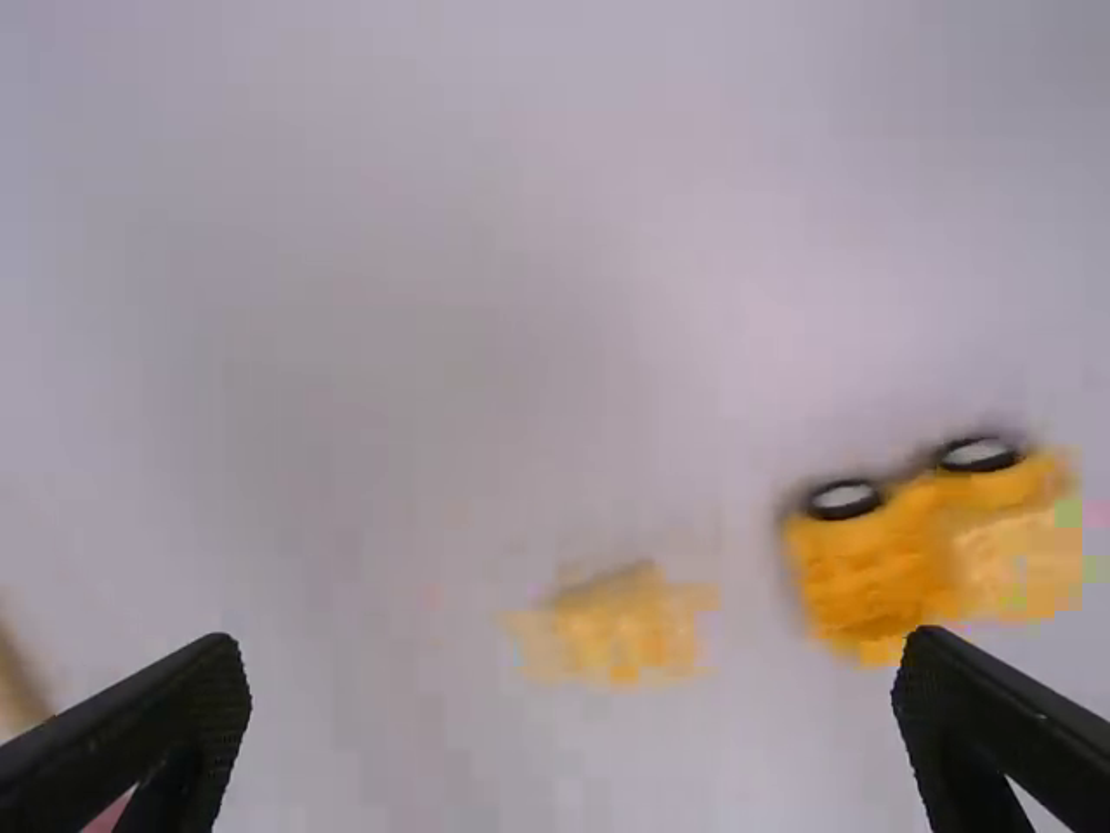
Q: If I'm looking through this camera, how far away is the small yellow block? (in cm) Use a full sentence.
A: The range from the camera to the small yellow block is 23.8 centimeters.
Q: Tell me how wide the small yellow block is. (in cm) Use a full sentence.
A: The small yellow block measures 4.7 centimeters across.
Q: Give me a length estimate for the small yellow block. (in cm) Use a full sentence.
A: Judging from the image, the small yellow block is about 7.5 centimeters long.
